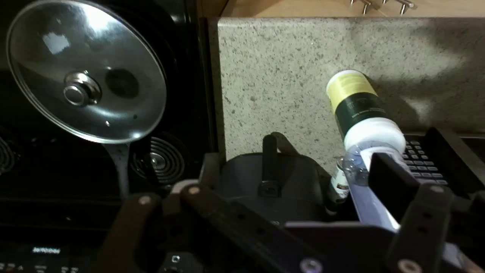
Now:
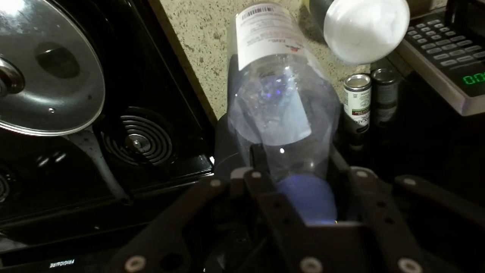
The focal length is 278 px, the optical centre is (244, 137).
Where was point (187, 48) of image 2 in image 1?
[225, 100]
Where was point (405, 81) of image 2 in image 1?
hidden
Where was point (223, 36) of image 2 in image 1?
[258, 100]
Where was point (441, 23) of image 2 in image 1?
[419, 146]
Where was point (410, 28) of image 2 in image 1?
hidden
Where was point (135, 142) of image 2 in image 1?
[153, 160]
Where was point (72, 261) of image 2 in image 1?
[57, 250]
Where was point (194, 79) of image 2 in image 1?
[221, 123]
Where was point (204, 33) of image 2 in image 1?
[243, 94]
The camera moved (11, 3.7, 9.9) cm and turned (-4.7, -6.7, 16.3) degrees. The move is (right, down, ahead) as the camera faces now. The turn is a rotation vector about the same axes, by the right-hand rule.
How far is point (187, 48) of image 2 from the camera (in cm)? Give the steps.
In image 1: (225, 100)
Lens distortion: small
With the camera's turn undone = (225, 100) rotated by (4.7, 6.7, -16.3) degrees = (244, 79)
Shift in x = 244 - 187 = 57 px
Pixels from centre = 244 - 244 = 0 px
Depth = (focal length * move right - pixels from centre * move ahead) / shift = (278 * 11 - 0 * 9.9) / 57 = (3058 - 0) / 57 = 3058 / 57 = 53.6 cm
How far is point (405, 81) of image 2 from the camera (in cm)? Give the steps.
In image 1: hidden, so can't triangulate
Depth ≈ 53.5 cm
